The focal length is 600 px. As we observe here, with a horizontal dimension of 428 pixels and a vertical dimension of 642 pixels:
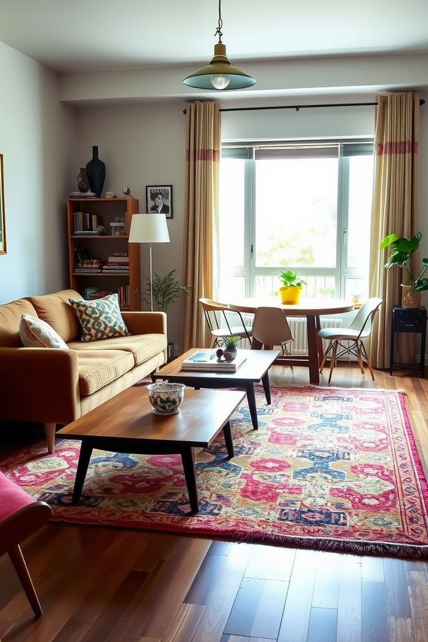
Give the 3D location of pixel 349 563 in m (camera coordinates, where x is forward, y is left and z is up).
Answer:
(2.41, -0.54, -0.96)

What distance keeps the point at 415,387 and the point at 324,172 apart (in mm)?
2387

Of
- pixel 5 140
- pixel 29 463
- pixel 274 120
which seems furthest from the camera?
pixel 274 120

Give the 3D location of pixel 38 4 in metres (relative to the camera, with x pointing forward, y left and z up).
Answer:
(4.19, 1.24, 2.23)

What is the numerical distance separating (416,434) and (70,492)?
2.21 m

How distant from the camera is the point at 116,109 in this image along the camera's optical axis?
640 cm

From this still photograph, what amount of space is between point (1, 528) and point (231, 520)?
1341 millimetres

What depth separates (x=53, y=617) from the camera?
2095 mm

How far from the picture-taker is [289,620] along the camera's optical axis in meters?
2.07

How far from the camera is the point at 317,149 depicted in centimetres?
609

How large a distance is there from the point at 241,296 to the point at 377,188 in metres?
1.79

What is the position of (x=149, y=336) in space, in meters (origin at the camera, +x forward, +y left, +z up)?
(5.18, 0.56, -0.13)

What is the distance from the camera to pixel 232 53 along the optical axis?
540 centimetres

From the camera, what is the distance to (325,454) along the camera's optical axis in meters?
3.56

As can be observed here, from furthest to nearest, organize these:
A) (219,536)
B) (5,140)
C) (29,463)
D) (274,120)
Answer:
(274,120) → (5,140) → (29,463) → (219,536)

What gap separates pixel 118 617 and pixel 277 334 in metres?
3.09

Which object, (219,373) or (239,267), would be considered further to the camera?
(239,267)

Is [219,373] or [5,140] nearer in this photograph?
[219,373]

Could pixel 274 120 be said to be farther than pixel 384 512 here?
Yes

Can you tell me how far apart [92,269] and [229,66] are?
339cm

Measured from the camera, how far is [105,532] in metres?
2.68

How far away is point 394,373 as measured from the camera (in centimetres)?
571

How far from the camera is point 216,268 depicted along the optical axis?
623 cm
